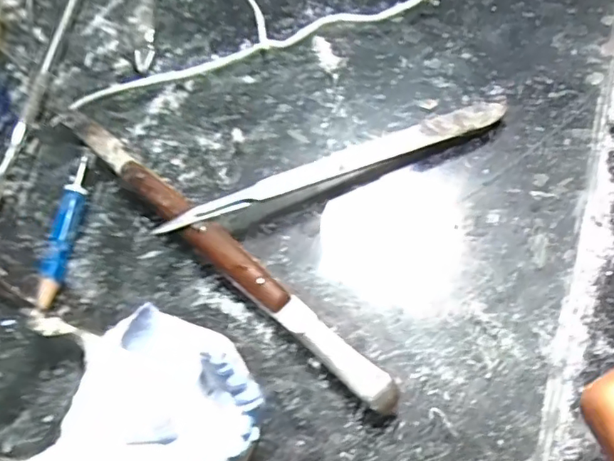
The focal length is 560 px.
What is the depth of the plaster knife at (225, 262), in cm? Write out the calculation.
Opposite edges: (70, 114), (397, 408)
Real size across the line of sight ≈ 15.7 cm
Size in the image = √((397 − 70)² + (408 − 114)²) = 440 px
Depth = focal length × real size / size in the image = 560 × 15.7 / 440 = 20.0 cm
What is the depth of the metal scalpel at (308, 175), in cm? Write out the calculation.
Opposite edges: (154, 232), (506, 105)
Real size across the line of sight ≈ 14.1 cm
Size in the image = √((506 − 154)² + (232 − 105)²) = 374 px
Depth = focal length × real size / size in the image = 560 × 14.1 / 374 = 21.1 cm
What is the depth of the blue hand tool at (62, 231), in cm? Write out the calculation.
Opposite edges: (87, 153), (41, 309)
Real size across the line of sight ≈ 6.0 cm
Size in the image = √((87 − 41)² + (309 − 153)²) = 163 px
Depth = focal length × real size / size in the image = 560 × 6.0 / 163 = 20.6 cm
